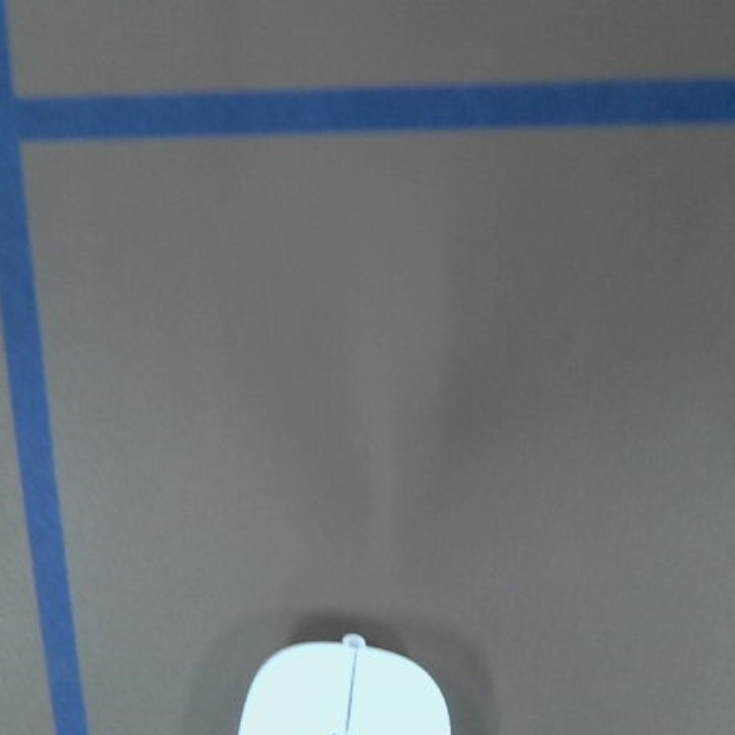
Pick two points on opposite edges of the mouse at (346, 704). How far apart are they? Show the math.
True span ≈ 5.4 cm
Edges: (244, 704), (446, 704)
Apparent span = 446 - 244 = 202 px
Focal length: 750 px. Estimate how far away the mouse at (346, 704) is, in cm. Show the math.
Depth = focal length · true span / apparent span = 750 · 5.4 / 202 = 20.0 cm
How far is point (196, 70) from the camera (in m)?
0.174
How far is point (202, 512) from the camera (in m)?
0.205
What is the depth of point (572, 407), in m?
0.188
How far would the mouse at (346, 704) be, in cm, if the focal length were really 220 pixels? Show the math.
Depth = focal length · true span / apparent span = 220 · 5.4 / 202 = 5.9 cm
